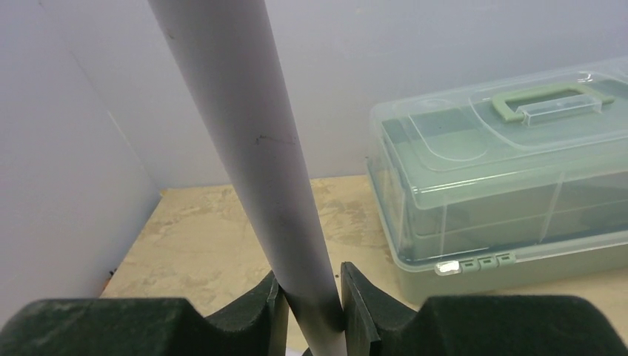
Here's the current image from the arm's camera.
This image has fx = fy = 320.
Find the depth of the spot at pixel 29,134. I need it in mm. approximately 469 mm
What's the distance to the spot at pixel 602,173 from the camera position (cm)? approximately 30 cm
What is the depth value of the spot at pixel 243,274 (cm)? approximately 52 cm
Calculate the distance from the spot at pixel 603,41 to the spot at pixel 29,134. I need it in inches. approximately 34 in
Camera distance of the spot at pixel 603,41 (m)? approximately 0.46 m
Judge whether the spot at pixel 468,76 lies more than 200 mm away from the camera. yes
